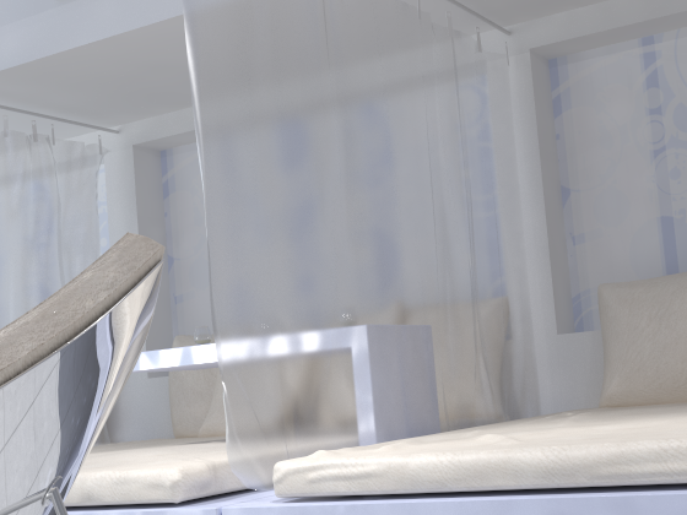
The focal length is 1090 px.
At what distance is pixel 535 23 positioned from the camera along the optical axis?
4.45 meters

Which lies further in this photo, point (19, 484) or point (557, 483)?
point (557, 483)

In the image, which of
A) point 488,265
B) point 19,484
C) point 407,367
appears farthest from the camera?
point 488,265

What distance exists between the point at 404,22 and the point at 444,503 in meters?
1.98

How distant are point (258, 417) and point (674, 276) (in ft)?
6.42

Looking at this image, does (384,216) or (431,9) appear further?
(431,9)

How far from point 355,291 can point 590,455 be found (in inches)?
50.4

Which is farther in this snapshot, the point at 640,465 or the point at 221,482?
the point at 221,482

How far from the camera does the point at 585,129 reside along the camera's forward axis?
14.8 feet

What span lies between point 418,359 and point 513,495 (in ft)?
4.21

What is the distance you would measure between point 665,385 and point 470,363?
741 mm

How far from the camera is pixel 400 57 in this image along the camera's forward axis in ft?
12.1

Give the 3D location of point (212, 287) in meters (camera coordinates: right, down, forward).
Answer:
(-0.32, 0.07, 2.71)

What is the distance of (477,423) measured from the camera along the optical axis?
3851 millimetres

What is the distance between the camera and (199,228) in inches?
222

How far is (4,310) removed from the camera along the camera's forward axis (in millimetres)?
4929

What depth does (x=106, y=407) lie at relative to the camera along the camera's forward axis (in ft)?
4.50

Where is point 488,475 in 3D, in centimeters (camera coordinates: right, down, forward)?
(31, 46, 227)

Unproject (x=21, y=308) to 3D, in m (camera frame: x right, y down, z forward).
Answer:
(-1.45, 0.23, 5.08)

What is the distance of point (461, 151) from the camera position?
157 inches

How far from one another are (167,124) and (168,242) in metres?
0.62

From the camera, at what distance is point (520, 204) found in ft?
14.4

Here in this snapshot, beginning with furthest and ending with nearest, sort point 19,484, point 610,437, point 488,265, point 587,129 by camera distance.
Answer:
point 587,129
point 488,265
point 610,437
point 19,484
